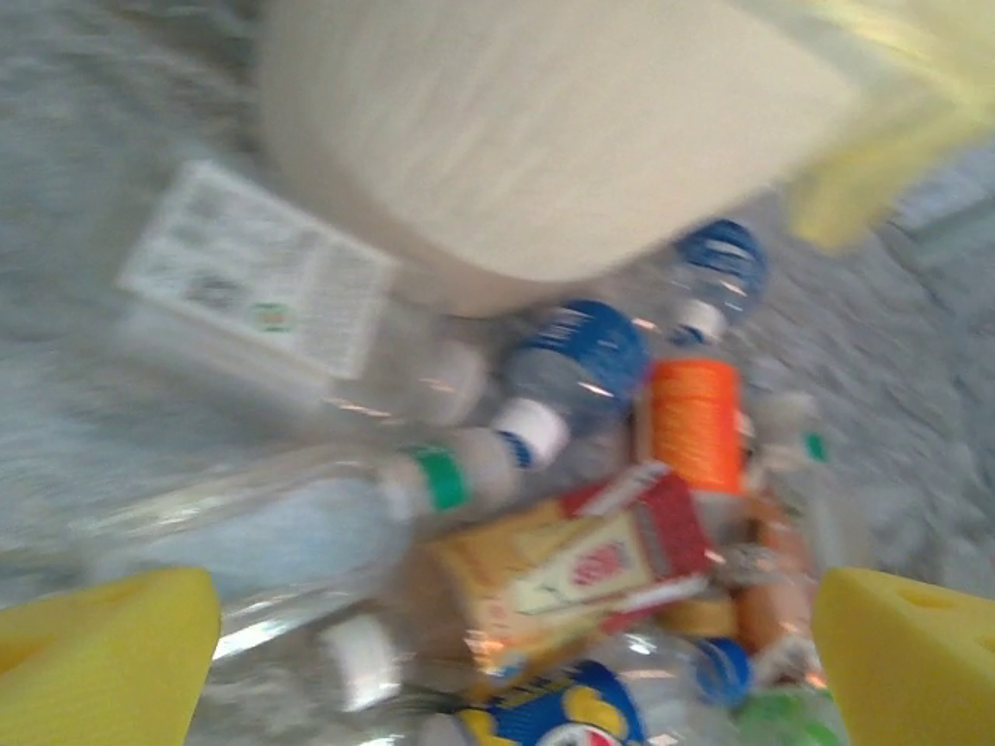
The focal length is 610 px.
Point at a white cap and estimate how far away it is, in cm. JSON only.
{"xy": [358, 645], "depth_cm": 21.9}
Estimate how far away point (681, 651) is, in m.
0.319
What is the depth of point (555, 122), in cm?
15.4
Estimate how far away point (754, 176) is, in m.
0.172
